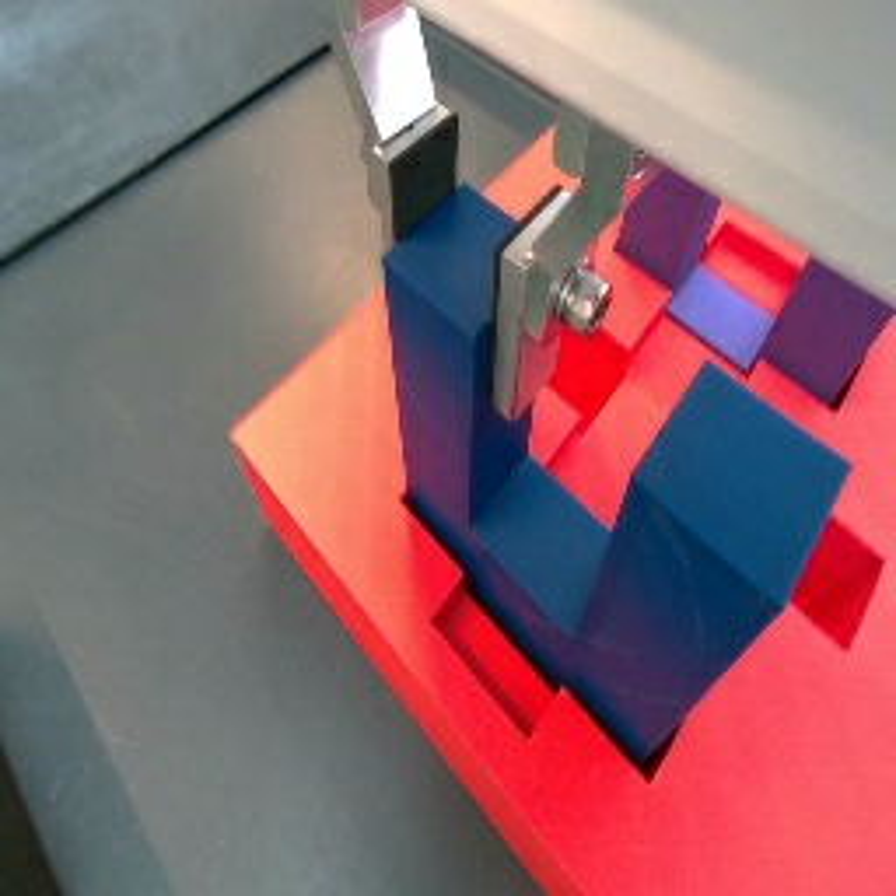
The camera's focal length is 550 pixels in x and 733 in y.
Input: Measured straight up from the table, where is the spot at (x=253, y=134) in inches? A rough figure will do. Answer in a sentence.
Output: Its height is 0 inches.
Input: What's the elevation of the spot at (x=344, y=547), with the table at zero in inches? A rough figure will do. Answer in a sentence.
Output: It's 2 inches up.
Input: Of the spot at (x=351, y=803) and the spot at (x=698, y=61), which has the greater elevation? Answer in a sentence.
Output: It's the spot at (x=698, y=61).
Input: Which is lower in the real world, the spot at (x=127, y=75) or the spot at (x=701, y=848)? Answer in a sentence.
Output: The spot at (x=127, y=75) is lower.
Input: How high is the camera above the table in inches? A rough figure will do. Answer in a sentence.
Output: It's 9 inches up.
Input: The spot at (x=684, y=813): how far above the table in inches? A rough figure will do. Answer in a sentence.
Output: Its height is 2 inches.
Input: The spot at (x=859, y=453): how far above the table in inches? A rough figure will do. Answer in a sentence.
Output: Its height is 2 inches.
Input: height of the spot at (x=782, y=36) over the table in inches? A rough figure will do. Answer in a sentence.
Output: Its height is 8 inches.
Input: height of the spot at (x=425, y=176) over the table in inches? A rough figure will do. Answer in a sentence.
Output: It's 5 inches up.
